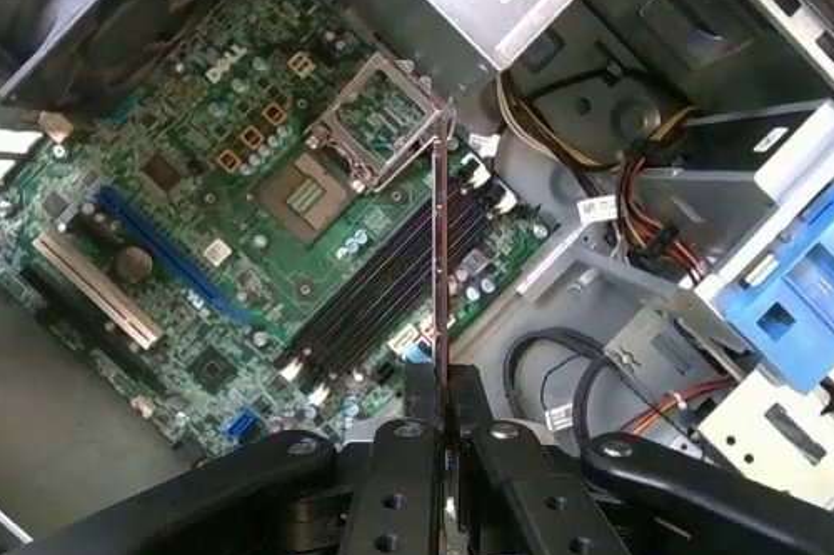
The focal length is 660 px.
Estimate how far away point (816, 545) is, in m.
0.081
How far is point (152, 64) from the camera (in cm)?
31.8
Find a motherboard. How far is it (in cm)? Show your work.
Location: (221, 240)
Edge pixels: (114, 385), (403, 65)
Apparent span = √((403 − 114)² + (385 − 65)²) = 431 px
Real span ≈ 24.8 cm
Depth = focal length × real span ÷ apparent span = 660 × 24.8 ÷ 431 = 38.0 cm
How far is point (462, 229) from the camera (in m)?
0.376
